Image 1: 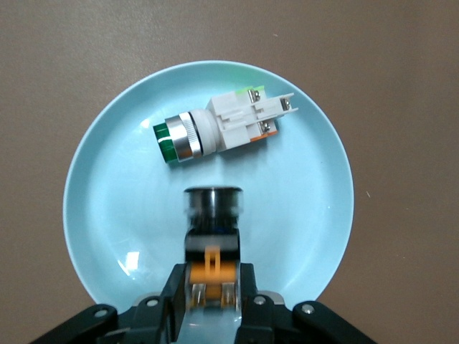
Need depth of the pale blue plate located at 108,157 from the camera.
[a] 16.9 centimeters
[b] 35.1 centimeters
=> [a] 16.9 centimeters
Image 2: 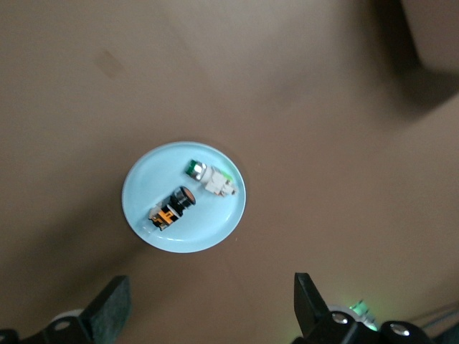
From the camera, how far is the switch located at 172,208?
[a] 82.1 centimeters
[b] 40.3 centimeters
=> [b] 40.3 centimeters
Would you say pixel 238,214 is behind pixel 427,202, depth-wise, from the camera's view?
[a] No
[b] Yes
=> [a] No
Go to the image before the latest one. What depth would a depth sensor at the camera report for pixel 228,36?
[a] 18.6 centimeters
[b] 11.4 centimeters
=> [a] 18.6 centimeters
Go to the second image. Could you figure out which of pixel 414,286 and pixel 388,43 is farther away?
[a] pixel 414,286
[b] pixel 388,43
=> [a] pixel 414,286
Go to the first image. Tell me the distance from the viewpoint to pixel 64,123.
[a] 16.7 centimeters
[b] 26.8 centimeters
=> [a] 16.7 centimeters
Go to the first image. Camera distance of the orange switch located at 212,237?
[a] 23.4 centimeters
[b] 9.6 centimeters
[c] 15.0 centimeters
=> [c] 15.0 centimeters
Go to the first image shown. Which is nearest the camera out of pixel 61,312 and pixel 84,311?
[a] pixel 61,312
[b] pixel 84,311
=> [b] pixel 84,311
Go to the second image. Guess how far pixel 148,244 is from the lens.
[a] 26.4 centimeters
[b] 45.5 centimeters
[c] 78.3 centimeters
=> [b] 45.5 centimeters
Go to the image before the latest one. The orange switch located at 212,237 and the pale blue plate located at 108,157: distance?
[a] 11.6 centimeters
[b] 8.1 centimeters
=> [b] 8.1 centimeters
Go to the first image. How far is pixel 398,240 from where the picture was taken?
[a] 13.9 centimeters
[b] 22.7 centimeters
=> [b] 22.7 centimeters
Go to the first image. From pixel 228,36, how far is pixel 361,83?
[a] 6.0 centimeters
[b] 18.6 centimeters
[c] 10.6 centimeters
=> [c] 10.6 centimeters
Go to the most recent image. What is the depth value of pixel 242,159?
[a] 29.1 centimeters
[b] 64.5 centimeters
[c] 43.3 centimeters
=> [c] 43.3 centimeters
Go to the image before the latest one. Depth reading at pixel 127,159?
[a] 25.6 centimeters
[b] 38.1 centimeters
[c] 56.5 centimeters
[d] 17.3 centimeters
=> [d] 17.3 centimeters
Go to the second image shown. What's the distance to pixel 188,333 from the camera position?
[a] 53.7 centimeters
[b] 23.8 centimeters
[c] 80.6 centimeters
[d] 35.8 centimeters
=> [a] 53.7 centimeters
